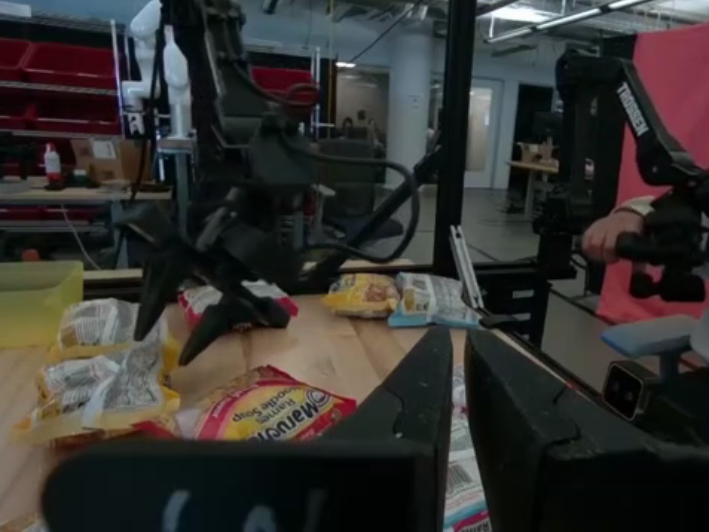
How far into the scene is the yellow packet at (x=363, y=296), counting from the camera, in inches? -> 27.0 inches
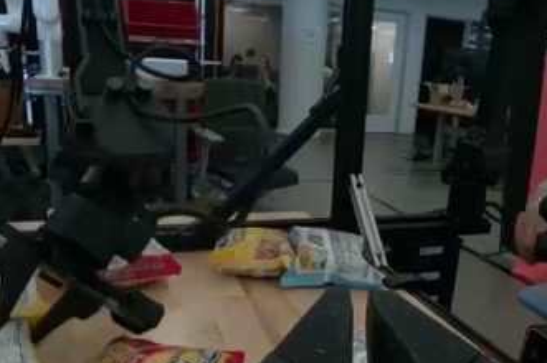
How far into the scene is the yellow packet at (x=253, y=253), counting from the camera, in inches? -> 27.0 inches
